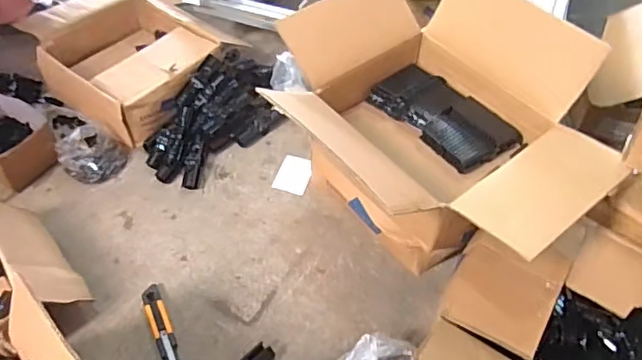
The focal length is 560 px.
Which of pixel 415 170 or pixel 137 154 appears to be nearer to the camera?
pixel 415 170

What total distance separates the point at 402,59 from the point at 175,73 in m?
0.479

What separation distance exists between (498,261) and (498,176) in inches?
5.76

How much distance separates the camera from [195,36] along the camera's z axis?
1.283 meters

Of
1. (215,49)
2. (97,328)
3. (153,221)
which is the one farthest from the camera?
(215,49)

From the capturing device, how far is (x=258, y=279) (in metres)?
1.010

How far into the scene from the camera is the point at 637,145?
2.692ft

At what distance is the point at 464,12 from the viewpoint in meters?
1.014

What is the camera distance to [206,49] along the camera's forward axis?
48.60 inches

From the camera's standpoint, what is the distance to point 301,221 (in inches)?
43.66

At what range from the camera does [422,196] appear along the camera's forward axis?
2.652 feet

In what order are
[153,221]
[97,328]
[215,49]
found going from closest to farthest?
[97,328] → [153,221] → [215,49]

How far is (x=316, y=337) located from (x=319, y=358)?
0.037 m

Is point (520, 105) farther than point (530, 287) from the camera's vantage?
Yes

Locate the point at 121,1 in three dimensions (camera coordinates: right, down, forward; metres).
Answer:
(-0.480, -0.428, 1.336)

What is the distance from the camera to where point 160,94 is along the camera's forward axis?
1173 millimetres

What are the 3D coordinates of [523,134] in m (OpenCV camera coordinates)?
(0.346, -0.078, 0.978)

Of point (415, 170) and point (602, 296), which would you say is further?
point (415, 170)

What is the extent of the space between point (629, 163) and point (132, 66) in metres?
0.962

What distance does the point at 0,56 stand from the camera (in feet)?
4.431

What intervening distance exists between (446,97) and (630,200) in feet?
1.178

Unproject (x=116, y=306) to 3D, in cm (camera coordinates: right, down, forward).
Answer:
(-35.4, 21.9, 96.0)

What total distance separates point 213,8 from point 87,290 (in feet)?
2.471
